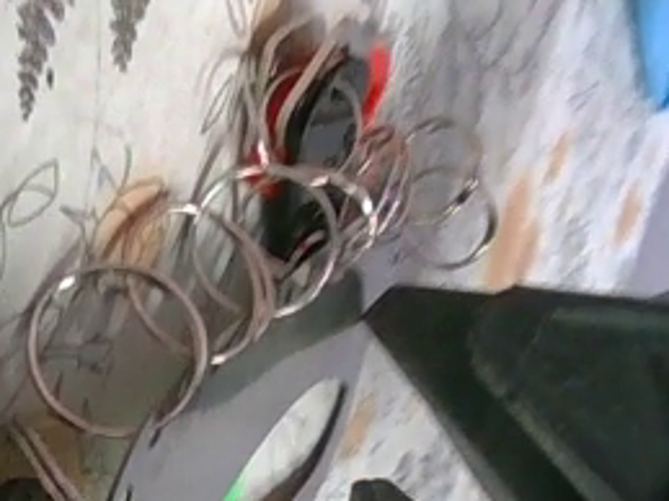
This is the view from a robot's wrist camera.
From the lens, pixel column 76, row 324 is about 0.147 m away.
The range from the camera to pixel column 486, row 200 is 0.336 m.
The nearer to the camera, of pixel column 375, row 223 and pixel column 143, row 339, is pixel column 143, row 339.
The real-world distance between pixel column 375, row 223 and pixel column 419, row 9 is approximately 0.045 m.
Measured in 3D, the distance from pixel column 267, row 184 to pixel column 60, row 386 is 0.055 m.
